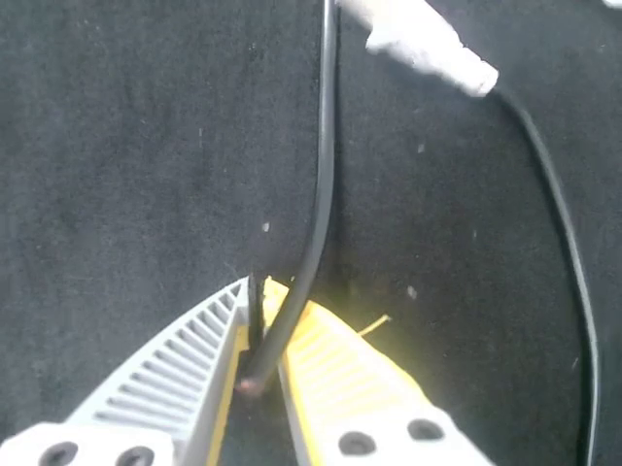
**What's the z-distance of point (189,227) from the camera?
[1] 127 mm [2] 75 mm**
1

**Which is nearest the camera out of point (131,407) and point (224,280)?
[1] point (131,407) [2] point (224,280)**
1

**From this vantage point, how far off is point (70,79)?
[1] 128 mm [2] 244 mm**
1

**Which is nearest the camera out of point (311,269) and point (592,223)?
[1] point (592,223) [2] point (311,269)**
2

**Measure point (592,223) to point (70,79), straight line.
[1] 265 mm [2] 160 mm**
2

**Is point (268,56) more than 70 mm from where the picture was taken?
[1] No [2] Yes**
2

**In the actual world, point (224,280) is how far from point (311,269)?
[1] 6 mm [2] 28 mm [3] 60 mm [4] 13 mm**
2

